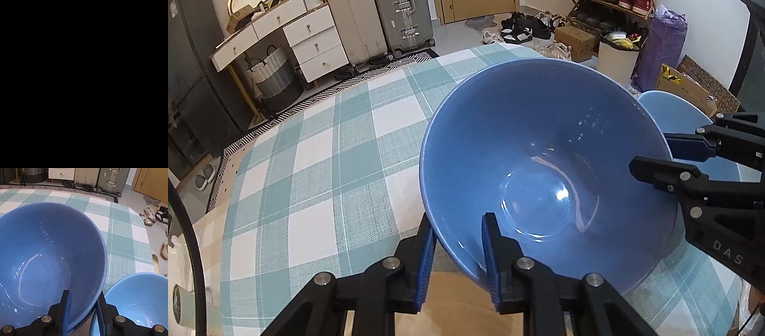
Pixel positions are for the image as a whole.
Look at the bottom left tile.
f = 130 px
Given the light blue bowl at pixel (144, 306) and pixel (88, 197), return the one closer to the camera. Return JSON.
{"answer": "light blue bowl at pixel (144, 306)"}
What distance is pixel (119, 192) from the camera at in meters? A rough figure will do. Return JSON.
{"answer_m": 1.70}
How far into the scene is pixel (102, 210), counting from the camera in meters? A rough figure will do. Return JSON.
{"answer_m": 0.45}
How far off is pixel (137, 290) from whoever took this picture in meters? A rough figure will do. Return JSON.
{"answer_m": 0.18}
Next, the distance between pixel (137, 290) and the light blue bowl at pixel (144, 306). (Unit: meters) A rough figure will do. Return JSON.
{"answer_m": 0.04}
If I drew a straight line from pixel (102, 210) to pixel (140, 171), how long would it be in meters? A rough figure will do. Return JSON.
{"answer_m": 2.12}
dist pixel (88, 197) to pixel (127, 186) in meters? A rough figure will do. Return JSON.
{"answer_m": 2.07}
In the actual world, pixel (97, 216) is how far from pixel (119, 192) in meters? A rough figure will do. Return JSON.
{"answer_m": 1.55}
